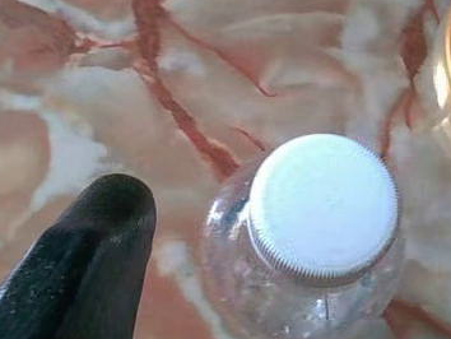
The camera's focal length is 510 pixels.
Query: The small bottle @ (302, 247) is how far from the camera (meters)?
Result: 0.096 m
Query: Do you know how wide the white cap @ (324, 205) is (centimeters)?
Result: 2.9 cm
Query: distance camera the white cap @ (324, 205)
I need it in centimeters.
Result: 9.9 cm
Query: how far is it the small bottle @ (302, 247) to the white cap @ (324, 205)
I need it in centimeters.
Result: 0.9 cm
